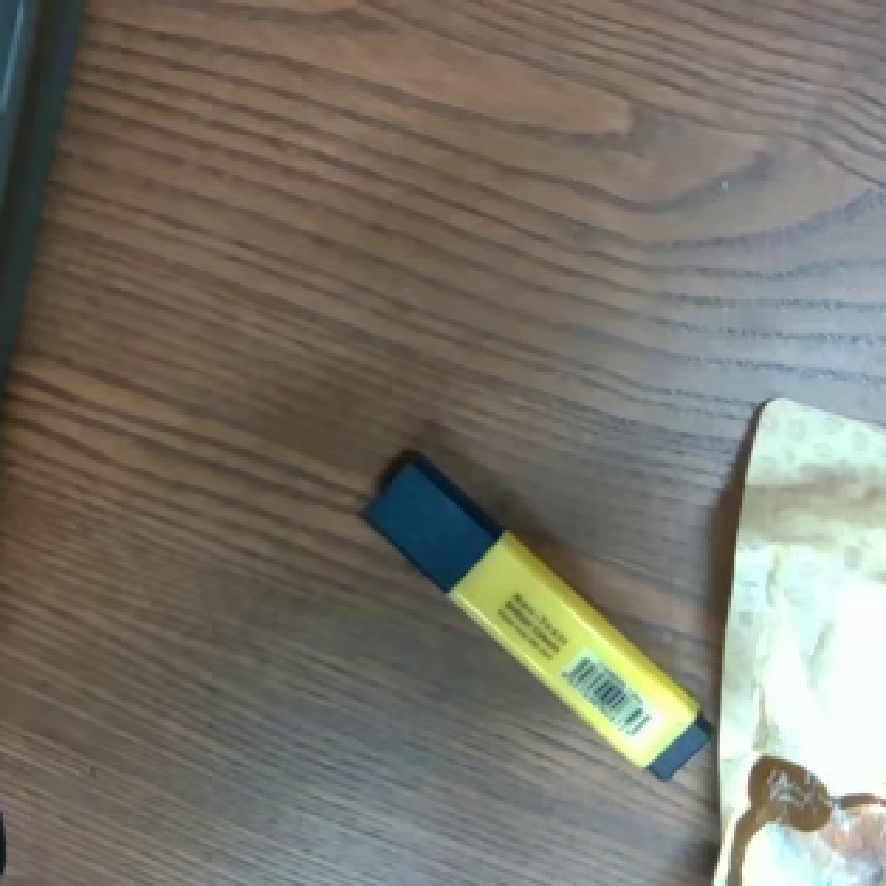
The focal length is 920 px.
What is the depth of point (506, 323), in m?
0.259
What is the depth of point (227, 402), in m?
0.269
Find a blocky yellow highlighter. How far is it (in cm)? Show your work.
Location: (441, 531)
Edge pixels: (386, 479), (690, 757)
Size in the image = √((690 − 386)² + (757 − 479)²) = 412 px
Actual size ≈ 11.5 cm
Depth = focal length × actual size / size in the image = 920 × 11.5 / 412 = 25.7 cm
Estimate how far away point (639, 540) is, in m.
0.264
